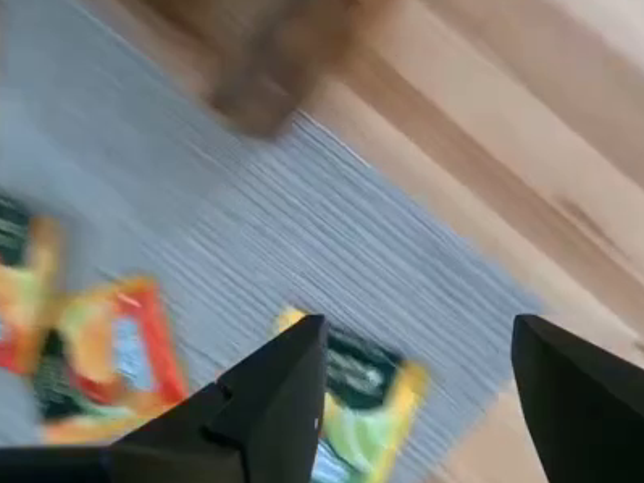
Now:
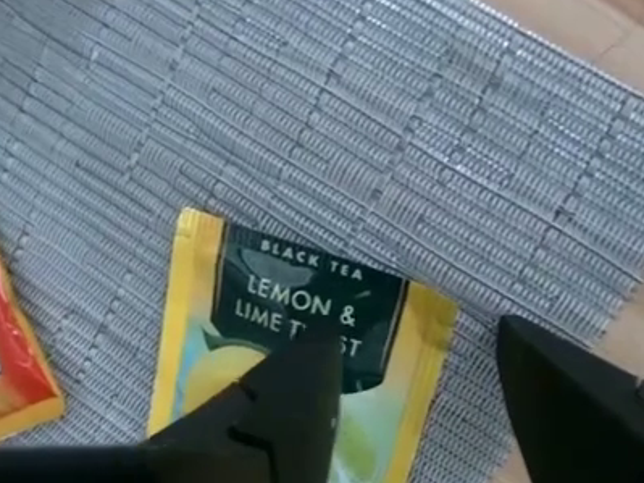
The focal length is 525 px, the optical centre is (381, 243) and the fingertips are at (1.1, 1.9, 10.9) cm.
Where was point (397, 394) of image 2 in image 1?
[392, 416]
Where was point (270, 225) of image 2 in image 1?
[337, 323]
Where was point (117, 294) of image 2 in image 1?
[235, 348]
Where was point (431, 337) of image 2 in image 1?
[414, 388]
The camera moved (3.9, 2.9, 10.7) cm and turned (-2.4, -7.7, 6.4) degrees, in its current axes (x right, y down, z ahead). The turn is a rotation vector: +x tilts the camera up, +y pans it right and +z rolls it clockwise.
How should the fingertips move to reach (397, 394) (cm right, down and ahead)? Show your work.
In image 1: (392, 416)
Lens distortion: small
With the camera's turn undone = (392, 416) rotated by (2.4, 7.7, -6.4) degrees = (481, 388)
Shift in x = 481 - 397 = 84 px
Pixels from centre = 481 - 381 = 100 px
Depth = (focal length × move right - pixels from centre × move ahead) / shift = (525 × 3.9 - 100 × 10.7) / 84 = (2047.5 - 1070) / 84 = 977.5 / 84 = 11.6 cm
Right of the camera = (x - centre x) × depth / focal length = (397 - 381) × 11.6 / 525 = 0.4 cm
Down from the camera = (y - centre y) × depth / focal length = (394 - 243) × 11.6 / 525 = 3.3 cm
From the fingertips = (right, down, depth) - fingertips = (0.4, 3.3, 11.6) - (1.1, 1.9, 10.9) = (-0.7, 1.4, 0.7) cm
Is that point where the fingertips would close? maybe
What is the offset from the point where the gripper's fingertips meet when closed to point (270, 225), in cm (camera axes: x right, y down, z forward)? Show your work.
In image 1: (337, 323)
Lens distortion: small
With the camera's turn undone = (337, 323) rotated by (2.4, 7.7, -6.4) degrees = (416, 301)
Shift in x = 416 - 270 = 146 px
Pixels from centre = 416 - 381 = 35 px
Depth = (focal length × move right - pixels from centre × move ahead) / shift = (525 × 3.9 - 35 × 10.7) / 146 = (2047.5 - 374.5) / 146 = 1673 / 146 = 11.5 cm
Right of the camera = (x - centre x) × depth / focal length = (270 - 381) × 11.5 / 525 = -2.4 cm
Down from the camera = (y - centre y) × depth / focal length = (225 - 243) × 11.5 / 525 = -0.4 cm
From the fingertips = (right, down, depth) - fingertips = (-2.4, -0.4, 11.5) - (1.1, 1.9, 10.9) = (-3.5, -2.3, 0.6) cm
Is that point where the fingertips would close? no
